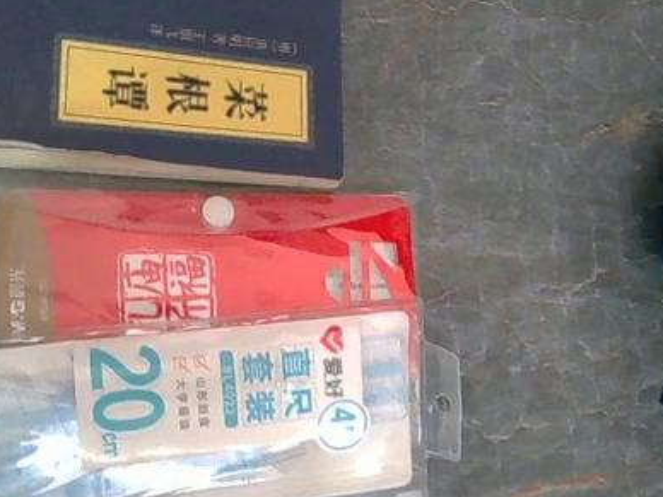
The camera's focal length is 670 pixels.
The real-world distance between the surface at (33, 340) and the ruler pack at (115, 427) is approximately 4 cm.
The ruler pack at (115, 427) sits 24 cm from the camera.
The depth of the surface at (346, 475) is 27 cm.
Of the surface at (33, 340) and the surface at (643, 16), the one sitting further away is the surface at (643, 16).
